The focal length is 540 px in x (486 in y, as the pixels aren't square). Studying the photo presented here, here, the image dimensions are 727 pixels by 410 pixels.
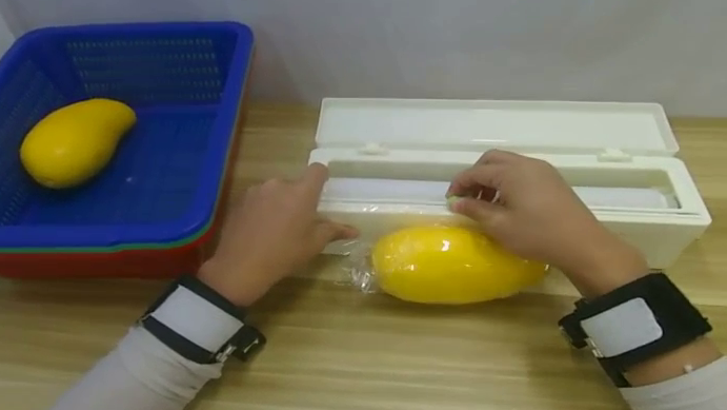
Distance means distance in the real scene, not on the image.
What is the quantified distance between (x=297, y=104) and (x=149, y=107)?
0.598 ft

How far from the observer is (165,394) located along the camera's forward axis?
35.2 centimetres

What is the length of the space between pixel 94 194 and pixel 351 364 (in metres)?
0.34

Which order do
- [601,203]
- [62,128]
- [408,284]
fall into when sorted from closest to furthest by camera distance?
1. [408,284]
2. [601,203]
3. [62,128]

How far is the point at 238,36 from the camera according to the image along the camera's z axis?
1.955 feet

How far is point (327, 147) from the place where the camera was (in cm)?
52.6

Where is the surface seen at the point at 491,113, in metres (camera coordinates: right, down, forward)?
(0.125, -0.098, 0.550)

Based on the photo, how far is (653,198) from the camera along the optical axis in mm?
495

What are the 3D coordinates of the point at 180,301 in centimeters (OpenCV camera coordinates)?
(-12.8, 7.5, 36.4)

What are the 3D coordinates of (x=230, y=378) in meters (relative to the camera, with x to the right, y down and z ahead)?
(-0.111, 0.160, 0.429)

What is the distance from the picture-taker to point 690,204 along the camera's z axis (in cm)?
47.6

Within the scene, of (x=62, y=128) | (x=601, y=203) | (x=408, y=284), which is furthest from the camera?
(x=62, y=128)

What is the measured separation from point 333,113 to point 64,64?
33.6 centimetres

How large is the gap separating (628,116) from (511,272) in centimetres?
22.1

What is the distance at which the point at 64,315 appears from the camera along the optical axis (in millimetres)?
482

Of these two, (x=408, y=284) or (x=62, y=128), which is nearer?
(x=408, y=284)

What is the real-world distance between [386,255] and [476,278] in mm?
83

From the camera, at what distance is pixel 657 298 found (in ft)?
1.16

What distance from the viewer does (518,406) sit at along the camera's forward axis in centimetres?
40.9

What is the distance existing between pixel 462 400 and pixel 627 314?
144 mm

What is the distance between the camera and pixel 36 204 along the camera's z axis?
534 millimetres

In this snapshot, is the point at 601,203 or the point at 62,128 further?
the point at 62,128
